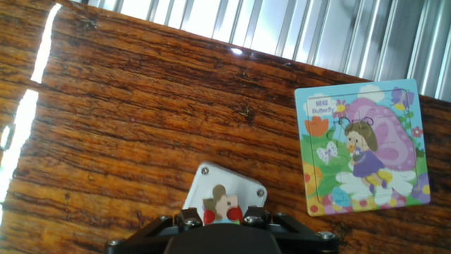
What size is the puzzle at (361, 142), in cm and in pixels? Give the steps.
Physical span ≈ 15.0 cm
Endpoints: (355, 83), (369, 210)
Span in pixels = √((369 − 355)² + (210 − 83)²) = 128 px
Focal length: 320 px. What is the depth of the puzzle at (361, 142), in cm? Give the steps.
Depth = focal length × physical span ÷ span in pixels = 320 × 15.0 ÷ 128 = 37.5 cm
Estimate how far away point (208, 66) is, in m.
0.38
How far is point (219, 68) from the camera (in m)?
0.38
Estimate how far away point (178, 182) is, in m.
0.37
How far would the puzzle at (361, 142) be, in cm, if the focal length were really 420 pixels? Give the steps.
Depth = focal length × physical span ÷ span in pixels = 420 × 15.0 ÷ 128 = 49.2 cm
